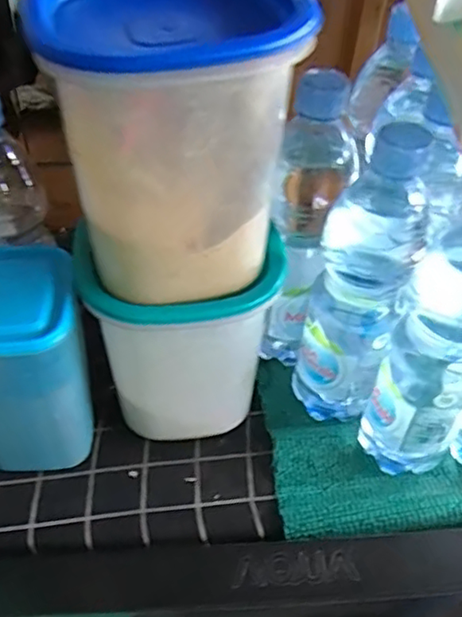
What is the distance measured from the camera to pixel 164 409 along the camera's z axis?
1.495 feet

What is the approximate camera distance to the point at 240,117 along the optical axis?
0.308m

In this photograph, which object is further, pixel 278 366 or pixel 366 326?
pixel 278 366

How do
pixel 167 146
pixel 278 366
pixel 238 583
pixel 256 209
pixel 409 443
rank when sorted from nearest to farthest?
pixel 167 146
pixel 256 209
pixel 238 583
pixel 409 443
pixel 278 366

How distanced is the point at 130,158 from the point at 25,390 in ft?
0.558

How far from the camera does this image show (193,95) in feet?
0.932

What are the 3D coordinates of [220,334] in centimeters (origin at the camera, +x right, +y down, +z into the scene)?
(-0.7, 1.8, 39.5)

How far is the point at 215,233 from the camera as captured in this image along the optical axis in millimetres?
354

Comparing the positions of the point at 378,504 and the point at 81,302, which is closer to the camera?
the point at 81,302

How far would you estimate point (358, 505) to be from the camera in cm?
44.9

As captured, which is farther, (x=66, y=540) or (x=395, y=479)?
(x=395, y=479)

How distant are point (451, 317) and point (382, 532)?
15.9 cm

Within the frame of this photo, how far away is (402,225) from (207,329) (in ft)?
0.448

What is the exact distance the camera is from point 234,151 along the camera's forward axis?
323 mm

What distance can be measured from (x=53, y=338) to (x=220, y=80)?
17.5 centimetres

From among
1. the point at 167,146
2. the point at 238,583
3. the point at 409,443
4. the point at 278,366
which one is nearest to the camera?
the point at 167,146

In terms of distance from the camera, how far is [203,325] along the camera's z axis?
0.382 metres

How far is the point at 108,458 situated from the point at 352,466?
19.5cm

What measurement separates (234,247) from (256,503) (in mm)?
205

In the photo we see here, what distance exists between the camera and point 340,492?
0.463m

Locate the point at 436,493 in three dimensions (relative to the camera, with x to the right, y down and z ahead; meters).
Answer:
(0.153, 0.139, 0.457)

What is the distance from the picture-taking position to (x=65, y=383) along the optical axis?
40.1 cm

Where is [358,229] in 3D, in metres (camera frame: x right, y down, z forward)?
(0.081, -0.049, 0.412)
